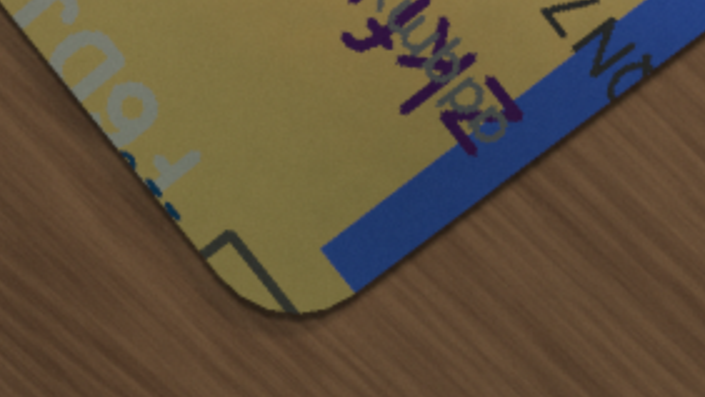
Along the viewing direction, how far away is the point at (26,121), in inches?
7.5in

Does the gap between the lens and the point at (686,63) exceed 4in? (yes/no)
yes

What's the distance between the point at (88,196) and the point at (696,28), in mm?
93mm

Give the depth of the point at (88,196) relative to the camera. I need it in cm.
19.1cm

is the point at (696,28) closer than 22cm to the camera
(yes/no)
yes

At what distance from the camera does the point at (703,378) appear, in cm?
17.9cm

